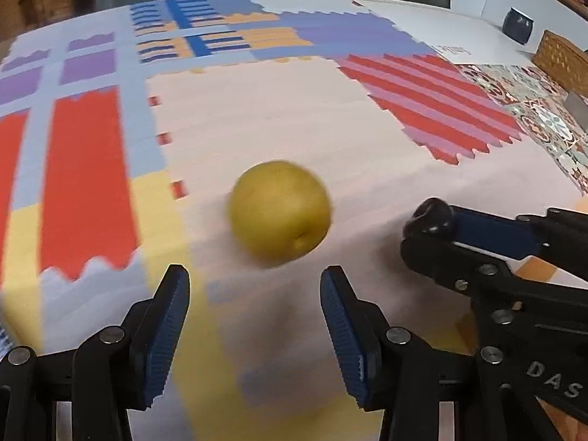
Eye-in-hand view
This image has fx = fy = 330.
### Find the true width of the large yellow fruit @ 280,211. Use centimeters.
4.4 cm

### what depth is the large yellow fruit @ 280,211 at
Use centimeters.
13.3 cm

